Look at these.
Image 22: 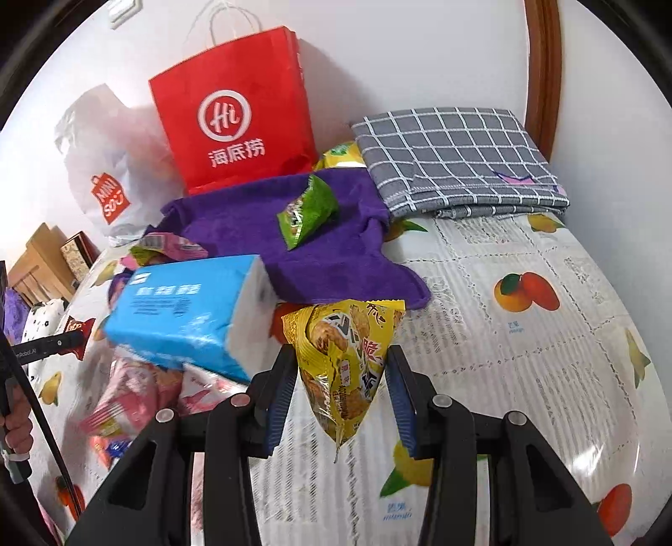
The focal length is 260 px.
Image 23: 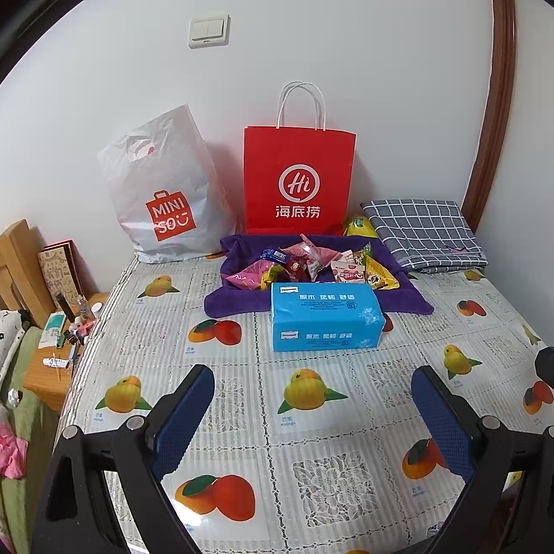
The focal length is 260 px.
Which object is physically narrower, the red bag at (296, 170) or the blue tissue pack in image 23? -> the blue tissue pack
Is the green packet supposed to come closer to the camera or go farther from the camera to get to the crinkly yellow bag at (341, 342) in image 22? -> closer
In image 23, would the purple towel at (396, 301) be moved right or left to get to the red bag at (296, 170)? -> left
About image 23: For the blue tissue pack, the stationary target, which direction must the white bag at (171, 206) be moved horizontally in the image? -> right
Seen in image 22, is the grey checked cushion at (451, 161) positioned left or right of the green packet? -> right
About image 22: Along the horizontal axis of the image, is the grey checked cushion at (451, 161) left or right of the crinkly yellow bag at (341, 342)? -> right
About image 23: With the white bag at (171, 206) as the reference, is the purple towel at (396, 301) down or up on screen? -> down
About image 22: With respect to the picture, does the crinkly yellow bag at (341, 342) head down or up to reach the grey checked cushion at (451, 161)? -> up
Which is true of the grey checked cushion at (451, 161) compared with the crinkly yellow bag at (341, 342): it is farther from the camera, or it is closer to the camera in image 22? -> farther
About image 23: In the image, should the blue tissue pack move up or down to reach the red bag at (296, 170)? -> up
